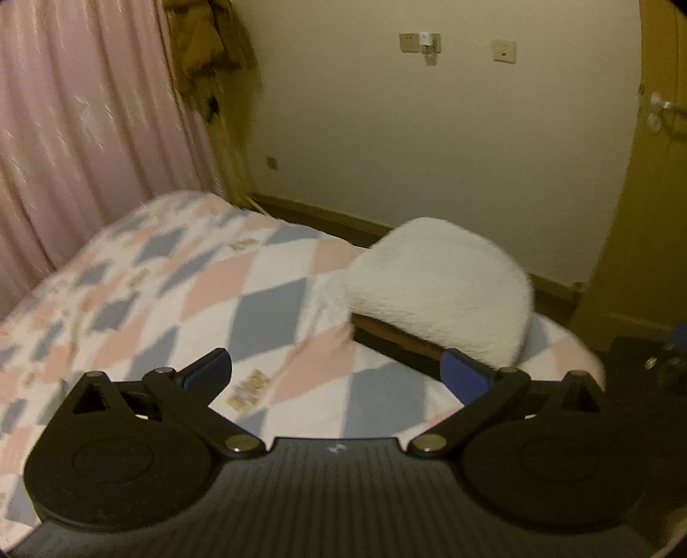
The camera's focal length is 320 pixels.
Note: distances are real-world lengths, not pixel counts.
The distance of pixel <191, 132> from pixel <234, 400> is about 169.5 centimetres.
The range from the camera to pixel <234, 400> is 48.2 centimetres.
The nearer to the camera, of pixel <216, 265> and pixel <156, 46>, is pixel <216, 265>.
In the comparison between pixel <191, 132> and pixel <144, 271>, the closer to the camera is pixel <144, 271>.
The camera's distance to pixel <167, 162> comes out to 162.9 centimetres.
The camera sees pixel <268, 164> at a depth of 205.7 centimetres.
